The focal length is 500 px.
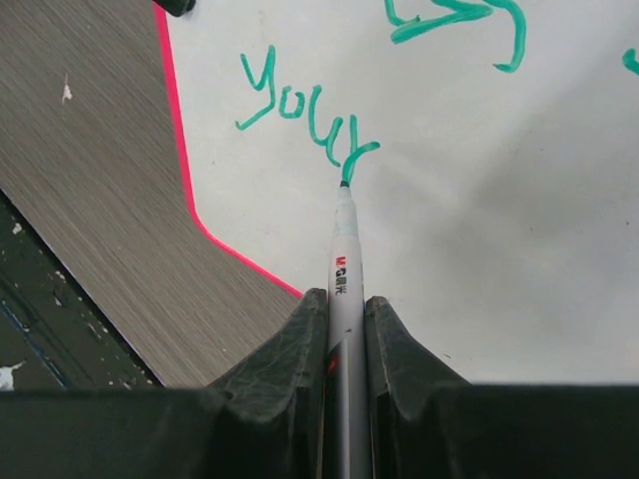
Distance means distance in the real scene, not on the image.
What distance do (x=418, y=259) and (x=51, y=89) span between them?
34.0 centimetres

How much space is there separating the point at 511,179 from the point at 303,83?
0.296ft

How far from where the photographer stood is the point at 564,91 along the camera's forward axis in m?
0.141

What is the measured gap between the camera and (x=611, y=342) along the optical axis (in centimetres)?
18.9

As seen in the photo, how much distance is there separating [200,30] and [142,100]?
0.188m

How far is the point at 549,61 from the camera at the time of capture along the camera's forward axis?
5.47 inches

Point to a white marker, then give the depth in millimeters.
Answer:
(344,268), 142 millimeters

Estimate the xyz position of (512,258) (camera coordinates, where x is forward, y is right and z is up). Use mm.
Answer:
(193, 77, -8)

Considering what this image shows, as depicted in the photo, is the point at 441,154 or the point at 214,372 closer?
the point at 441,154

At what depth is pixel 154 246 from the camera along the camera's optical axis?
0.385 m

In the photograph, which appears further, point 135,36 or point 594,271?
point 135,36

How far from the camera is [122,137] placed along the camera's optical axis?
39.1 cm

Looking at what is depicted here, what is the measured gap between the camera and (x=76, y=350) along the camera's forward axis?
0.407 metres

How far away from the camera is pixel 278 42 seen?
0.644 ft

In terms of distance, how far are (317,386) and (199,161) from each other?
0.706ft

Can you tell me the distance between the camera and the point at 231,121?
24.5 cm

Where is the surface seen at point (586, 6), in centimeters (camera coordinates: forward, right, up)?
(12.5, 7.0, 6.1)

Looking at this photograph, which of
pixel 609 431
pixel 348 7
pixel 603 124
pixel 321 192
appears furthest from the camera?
pixel 321 192
